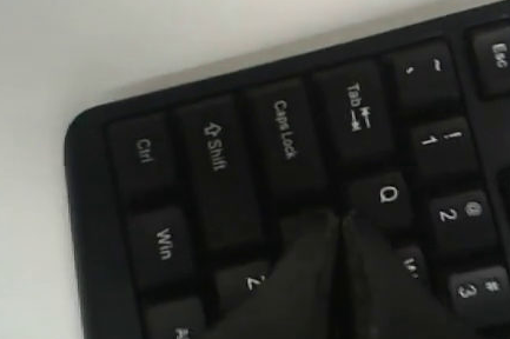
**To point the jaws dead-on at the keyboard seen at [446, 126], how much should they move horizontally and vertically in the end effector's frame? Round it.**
Right: 3 centimeters, up: 2 centimeters

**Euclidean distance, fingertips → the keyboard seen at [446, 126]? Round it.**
About 5 centimeters

